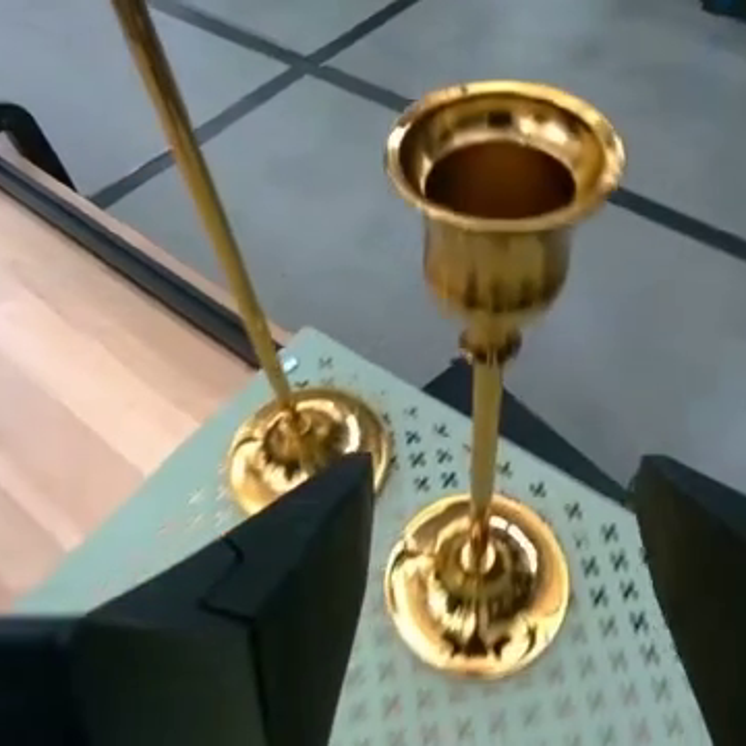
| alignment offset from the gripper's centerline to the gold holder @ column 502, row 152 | left 0.002 m and up 0.050 m |
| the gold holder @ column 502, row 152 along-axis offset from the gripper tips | 0.020 m |
